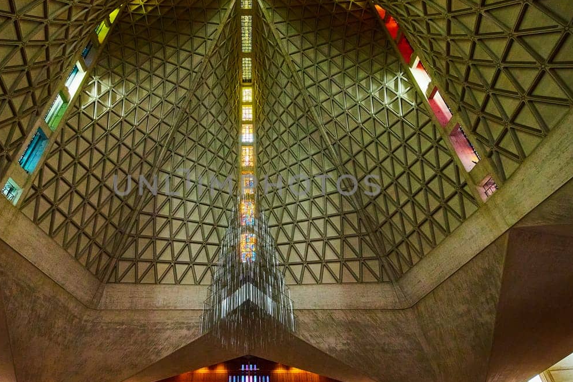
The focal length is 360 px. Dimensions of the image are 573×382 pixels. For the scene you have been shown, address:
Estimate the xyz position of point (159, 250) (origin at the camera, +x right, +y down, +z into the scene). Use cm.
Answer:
(-730, 337, 1983)

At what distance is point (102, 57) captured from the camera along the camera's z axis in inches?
618

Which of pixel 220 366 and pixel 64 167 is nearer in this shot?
pixel 64 167

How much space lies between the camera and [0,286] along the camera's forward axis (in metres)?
12.0

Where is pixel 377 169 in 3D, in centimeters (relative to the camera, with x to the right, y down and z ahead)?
(436, -111, 1867)

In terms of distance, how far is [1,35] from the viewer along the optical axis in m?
9.38

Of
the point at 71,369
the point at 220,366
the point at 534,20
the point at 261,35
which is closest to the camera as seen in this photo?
the point at 534,20

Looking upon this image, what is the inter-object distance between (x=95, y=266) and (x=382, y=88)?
55.2 ft

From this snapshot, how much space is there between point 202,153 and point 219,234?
5.09 metres

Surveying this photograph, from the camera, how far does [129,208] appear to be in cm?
1834

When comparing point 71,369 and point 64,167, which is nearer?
point 64,167

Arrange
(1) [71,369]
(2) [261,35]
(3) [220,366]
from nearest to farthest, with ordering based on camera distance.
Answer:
(1) [71,369], (2) [261,35], (3) [220,366]

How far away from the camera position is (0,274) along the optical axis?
38.4 ft

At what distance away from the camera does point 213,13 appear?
18954 millimetres

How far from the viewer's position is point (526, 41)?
10870 mm

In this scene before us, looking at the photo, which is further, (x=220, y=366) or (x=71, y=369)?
(x=220, y=366)

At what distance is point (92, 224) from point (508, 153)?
55.9 feet

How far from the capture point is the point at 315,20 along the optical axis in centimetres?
1955

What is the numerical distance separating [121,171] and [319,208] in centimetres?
1113

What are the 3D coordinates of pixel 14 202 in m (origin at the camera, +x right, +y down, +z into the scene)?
(-9.77, 0.39, 11.85)

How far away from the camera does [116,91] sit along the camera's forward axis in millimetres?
16031

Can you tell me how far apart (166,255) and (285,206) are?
301 inches

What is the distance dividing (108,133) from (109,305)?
9083 millimetres
